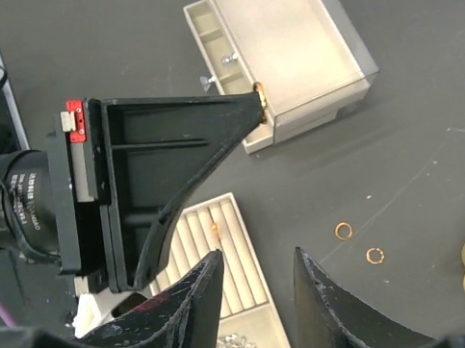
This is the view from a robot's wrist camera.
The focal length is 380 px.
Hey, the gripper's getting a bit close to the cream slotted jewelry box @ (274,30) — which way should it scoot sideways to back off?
Left.
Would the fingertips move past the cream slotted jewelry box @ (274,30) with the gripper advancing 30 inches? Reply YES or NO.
YES.
